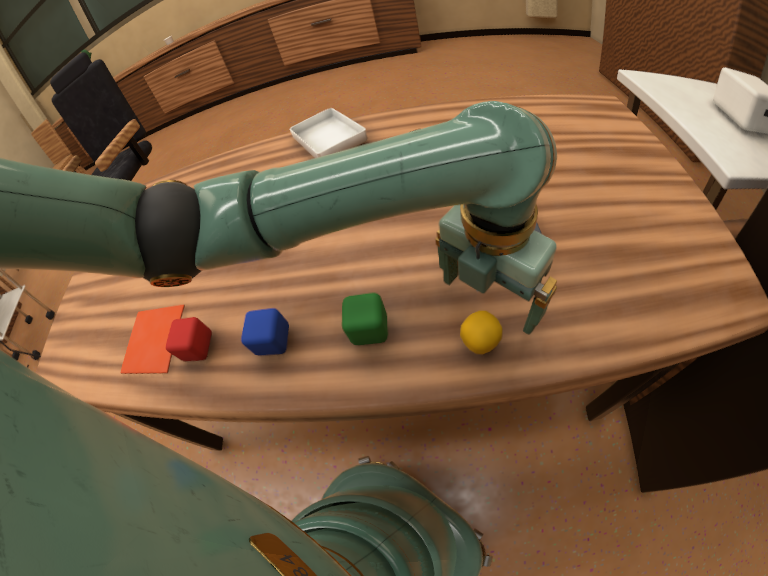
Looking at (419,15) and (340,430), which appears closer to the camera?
(340,430)

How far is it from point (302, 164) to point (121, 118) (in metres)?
2.068

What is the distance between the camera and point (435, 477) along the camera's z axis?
39.32 inches

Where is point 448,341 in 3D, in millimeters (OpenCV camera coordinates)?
(80, 66, 425)

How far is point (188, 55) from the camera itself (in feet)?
8.799

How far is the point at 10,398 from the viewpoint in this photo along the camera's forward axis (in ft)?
0.273

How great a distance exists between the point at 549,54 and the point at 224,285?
11.837 feet

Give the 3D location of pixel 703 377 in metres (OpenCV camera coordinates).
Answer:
(0.750, 0.210, 0.557)

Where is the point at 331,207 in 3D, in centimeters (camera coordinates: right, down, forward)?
(-3.8, -5.8, 24.4)

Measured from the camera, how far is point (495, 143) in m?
0.211

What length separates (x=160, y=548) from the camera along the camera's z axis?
0.086m

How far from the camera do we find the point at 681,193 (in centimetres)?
48.0

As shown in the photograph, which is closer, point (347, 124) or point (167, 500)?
point (167, 500)

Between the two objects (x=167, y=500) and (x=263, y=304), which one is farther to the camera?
(x=263, y=304)

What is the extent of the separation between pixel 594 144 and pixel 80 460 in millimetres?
837

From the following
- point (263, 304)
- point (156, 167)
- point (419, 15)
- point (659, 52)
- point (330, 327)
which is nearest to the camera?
point (330, 327)

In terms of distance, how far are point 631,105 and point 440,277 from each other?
123.9 cm

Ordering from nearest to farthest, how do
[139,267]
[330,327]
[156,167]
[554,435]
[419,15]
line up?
1. [139,267]
2. [330,327]
3. [554,435]
4. [156,167]
5. [419,15]

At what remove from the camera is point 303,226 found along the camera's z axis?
0.833 feet

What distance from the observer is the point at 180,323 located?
46.1 centimetres

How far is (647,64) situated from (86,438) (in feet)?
10.006

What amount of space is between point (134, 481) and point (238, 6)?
4.271m

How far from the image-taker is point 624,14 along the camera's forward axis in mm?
1614
